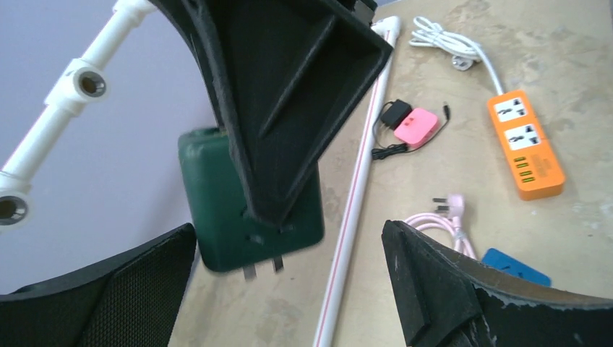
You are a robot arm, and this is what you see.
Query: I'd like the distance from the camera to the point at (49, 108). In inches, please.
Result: 13.4 in.
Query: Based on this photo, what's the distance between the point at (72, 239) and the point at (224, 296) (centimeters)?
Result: 28.4 cm.
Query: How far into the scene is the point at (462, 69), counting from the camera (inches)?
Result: 21.4 in.
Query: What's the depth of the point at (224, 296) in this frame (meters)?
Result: 0.601 m.
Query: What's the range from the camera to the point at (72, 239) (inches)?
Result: 21.1 in.
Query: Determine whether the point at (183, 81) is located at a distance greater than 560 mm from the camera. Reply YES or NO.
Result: YES.
